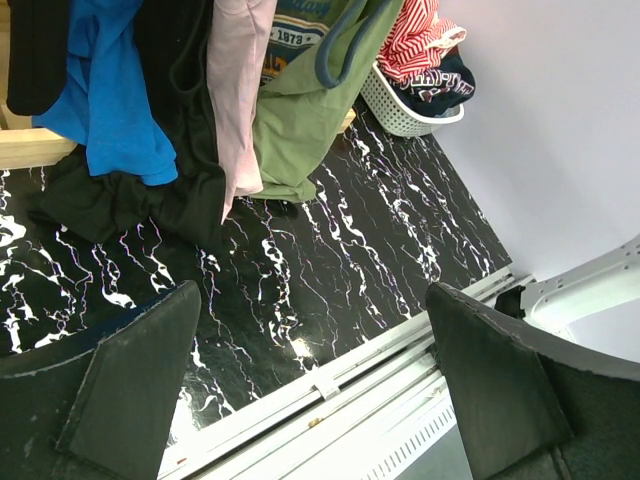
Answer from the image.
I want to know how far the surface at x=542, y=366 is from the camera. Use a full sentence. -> The distance from the camera to the surface at x=542, y=366 is 7.6 cm.
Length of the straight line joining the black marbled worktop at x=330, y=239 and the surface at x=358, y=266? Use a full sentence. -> The real-world distance between the black marbled worktop at x=330, y=239 and the surface at x=358, y=266 is approximately 6.5 cm.
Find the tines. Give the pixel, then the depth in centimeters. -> This photo doesn't show any tines.
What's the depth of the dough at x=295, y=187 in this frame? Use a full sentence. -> I can't find the dough in this picture.
